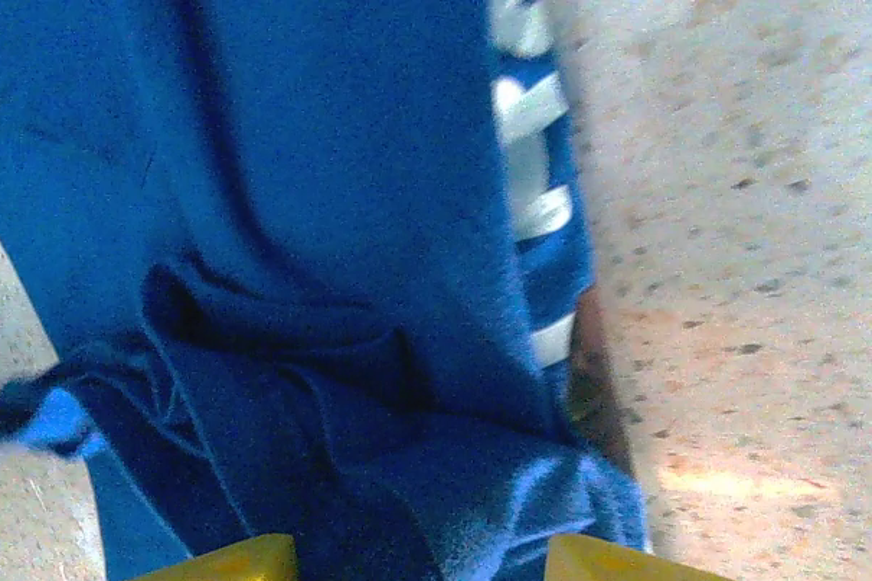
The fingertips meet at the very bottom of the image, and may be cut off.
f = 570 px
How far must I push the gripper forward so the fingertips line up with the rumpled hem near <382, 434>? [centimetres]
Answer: Still 2.9 cm.
